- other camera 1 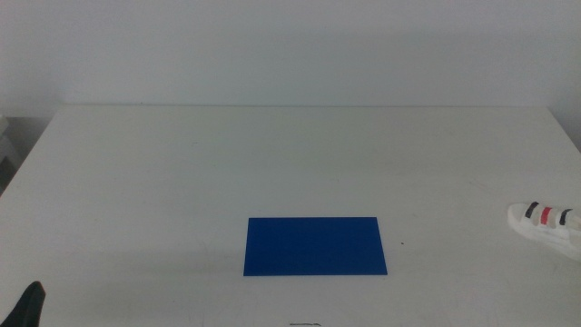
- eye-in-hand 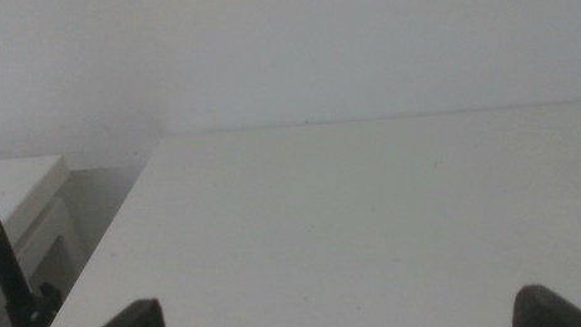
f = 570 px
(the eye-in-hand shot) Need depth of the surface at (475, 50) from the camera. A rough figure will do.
Approximately 58 cm
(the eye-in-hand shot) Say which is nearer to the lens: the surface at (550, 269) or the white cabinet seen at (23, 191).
The surface at (550, 269)
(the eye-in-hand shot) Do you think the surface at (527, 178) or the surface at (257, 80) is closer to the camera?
The surface at (527, 178)
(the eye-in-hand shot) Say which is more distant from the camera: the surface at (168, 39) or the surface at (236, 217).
The surface at (168, 39)
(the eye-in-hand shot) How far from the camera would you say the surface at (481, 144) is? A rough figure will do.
Approximately 54 cm
